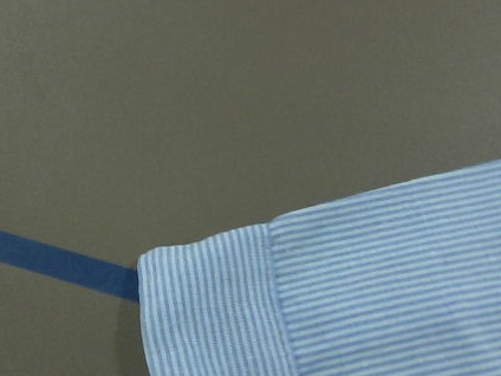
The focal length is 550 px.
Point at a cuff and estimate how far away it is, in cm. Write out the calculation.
Location: (212, 357)
Endpoints: (149, 374), (287, 345)
Apparent size = sqrt((287 - 149)^2 + (374 - 345)^2) = 141 px
Actual size: about 4.2 cm
Distance = focal length * actual size / apparent size = 550 * 4.2 / 141 = 16.4 cm
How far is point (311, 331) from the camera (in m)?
0.168
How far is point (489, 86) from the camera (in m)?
0.201
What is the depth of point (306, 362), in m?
0.164
